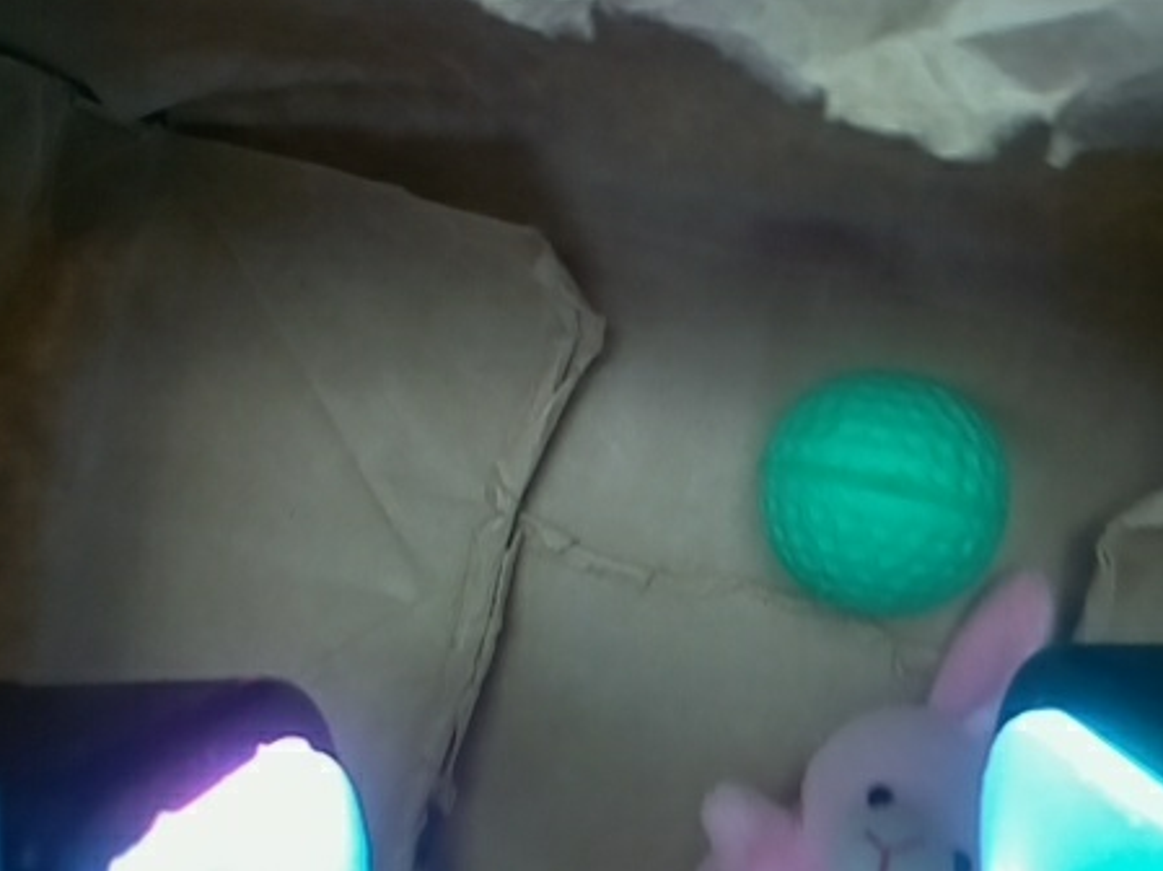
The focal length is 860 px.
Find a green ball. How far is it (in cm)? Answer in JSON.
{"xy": [881, 491], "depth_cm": 11.7}
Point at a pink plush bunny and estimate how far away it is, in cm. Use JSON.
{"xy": [866, 861], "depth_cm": 12.3}
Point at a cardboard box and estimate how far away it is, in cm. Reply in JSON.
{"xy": [234, 449], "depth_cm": 15.8}
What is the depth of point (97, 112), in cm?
14.1
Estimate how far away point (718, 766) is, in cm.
15.1
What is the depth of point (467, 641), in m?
0.153
